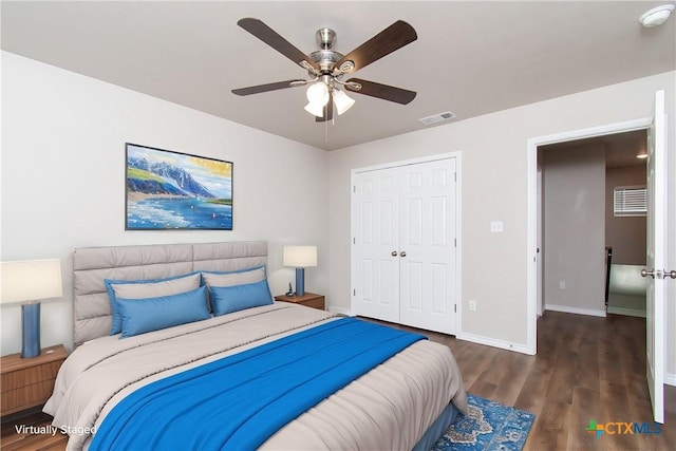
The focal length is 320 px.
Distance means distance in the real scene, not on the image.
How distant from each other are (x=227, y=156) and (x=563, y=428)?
12.3 ft

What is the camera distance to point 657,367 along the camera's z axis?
6.66ft

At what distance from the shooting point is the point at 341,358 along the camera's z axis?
1.87 m

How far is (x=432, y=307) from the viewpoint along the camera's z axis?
3.96m

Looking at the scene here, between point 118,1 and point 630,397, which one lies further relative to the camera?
point 630,397

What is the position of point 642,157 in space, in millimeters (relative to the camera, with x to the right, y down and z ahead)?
(5298, -1175, 5586)

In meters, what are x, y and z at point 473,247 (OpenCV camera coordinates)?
(1.54, 0.25, 3.64)

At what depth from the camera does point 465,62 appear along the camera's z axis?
2.41 m

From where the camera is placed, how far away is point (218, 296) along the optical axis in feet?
9.55

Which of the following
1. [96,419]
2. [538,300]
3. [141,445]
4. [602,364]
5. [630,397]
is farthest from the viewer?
[538,300]

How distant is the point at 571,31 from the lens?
204 centimetres

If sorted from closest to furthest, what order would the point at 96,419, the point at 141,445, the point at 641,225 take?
the point at 141,445 → the point at 96,419 → the point at 641,225

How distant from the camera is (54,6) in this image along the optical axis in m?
1.81

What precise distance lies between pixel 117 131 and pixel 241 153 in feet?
4.11

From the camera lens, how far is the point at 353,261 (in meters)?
4.74

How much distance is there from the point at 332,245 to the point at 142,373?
3.46 metres

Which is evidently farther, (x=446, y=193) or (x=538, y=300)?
(x=538, y=300)

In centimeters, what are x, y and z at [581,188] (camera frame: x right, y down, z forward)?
(369, -56, 488)

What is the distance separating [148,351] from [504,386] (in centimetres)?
266

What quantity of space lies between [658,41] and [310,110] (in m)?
2.38

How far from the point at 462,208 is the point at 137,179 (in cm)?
336

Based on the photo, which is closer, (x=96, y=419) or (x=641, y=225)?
(x=96, y=419)

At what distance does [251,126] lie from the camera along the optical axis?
12.6ft
